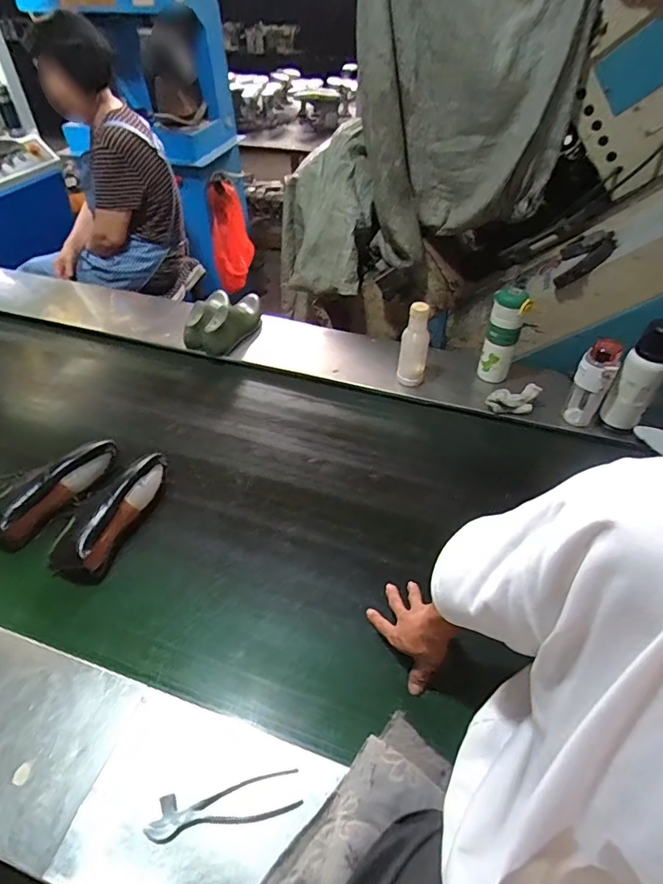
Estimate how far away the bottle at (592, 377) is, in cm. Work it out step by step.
Edges: (612, 339), (569, 424)
Actual size ≈ 20.5 cm
Apparent size = √((612 - 569)² + (424 - 339)²) = 95 px
Focal length ≈ 490 px
Distance = focal length × actual size / apparent size = 490 × 20.5 / 95 = 105.7 cm
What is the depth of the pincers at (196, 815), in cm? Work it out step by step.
Edges: (145, 835), (300, 800)
Actual size ≈ 19.8 cm
Apparent size = √((300 - 145)² + (835 - 800)²) = 159 px
Distance = focal length × actual size / apparent size = 490 × 19.8 / 159 = 61.0 cm
